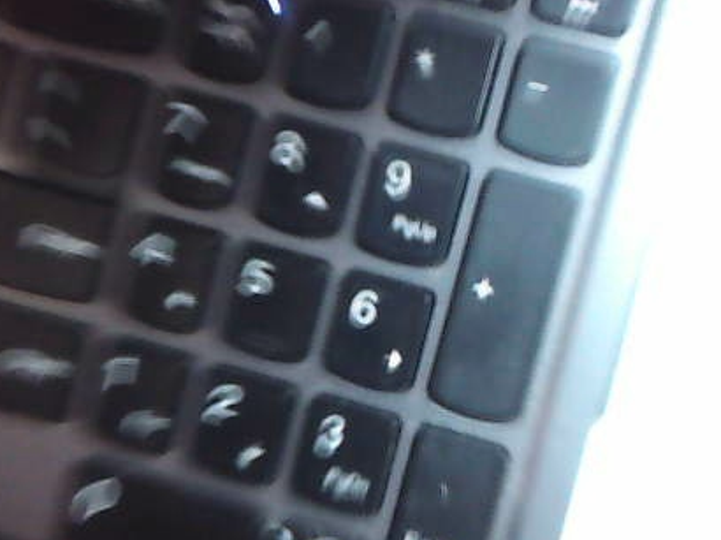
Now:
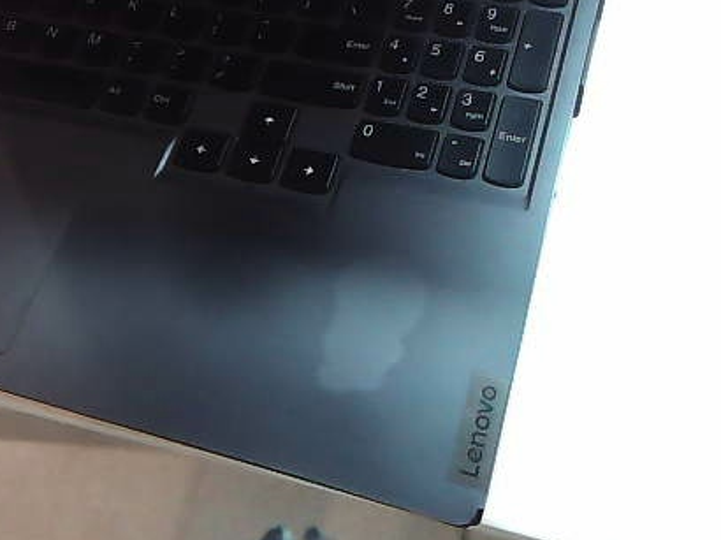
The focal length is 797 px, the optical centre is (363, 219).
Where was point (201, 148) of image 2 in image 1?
out of view
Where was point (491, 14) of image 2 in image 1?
[396, 181]
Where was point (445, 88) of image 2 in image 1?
[282, 389]
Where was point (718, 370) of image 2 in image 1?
out of view
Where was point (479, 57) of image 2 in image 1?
[363, 310]
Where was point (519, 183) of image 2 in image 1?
out of view
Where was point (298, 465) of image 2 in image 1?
out of view
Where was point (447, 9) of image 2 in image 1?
[283, 150]
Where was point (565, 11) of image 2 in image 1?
[584, 183]
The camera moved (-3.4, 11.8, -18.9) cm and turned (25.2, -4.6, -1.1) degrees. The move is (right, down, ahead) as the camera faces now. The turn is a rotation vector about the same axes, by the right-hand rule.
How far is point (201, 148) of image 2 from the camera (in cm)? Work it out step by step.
Same point in image 1: out of view, so can't triangulate
Depth by eye: about 28.8 cm
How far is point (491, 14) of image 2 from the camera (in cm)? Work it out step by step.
Same point in image 1: (396, 181)
Lens distortion: small
Corrected for the turn = (396, 181) rotated by (-25.2, 4.6, 1.1) degrees = (464, 551)
Parallax in y = 551 - 14 = 537 px
Pixels from centre = 551 - 219 = 332 px
Depth = (focal length * move down - pixels from centre * move ahead) / parallax = (797 * 11.8 - 332 * (-18.9)) / 537 = (9404.6 - (-6274.8)) / 537 = 15679.4 / 537 = 29.2 cm
